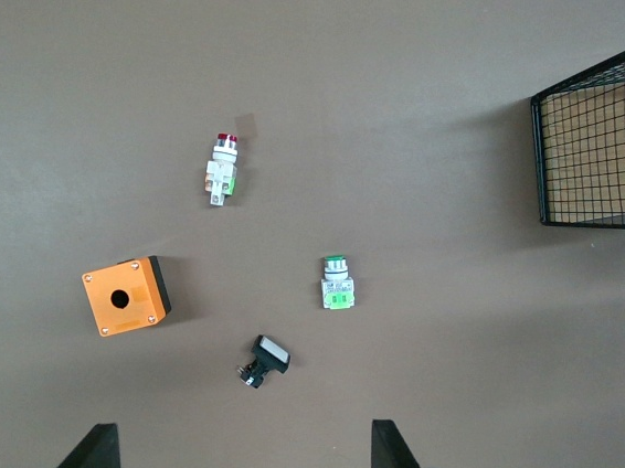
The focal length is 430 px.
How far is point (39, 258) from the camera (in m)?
0.550
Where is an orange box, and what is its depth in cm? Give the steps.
Location: (128, 297)
Edges: (92, 307), (164, 286)
Apparent size = √((164 − 92)² + (307 − 286)²) = 75 px
True size ≈ 8.6 cm
Depth = focal length × true size / apparent size = 430 × 8.6 / 75 = 49.3 cm
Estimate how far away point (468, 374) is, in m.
0.558
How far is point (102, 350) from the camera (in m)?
0.566
